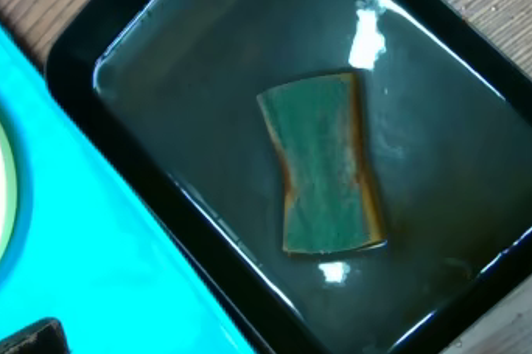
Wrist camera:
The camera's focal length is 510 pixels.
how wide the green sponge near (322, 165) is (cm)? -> Approx. 4.8 cm
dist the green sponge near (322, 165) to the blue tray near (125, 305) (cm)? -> Approx. 16.4 cm
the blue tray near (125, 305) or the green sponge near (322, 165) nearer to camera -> The green sponge
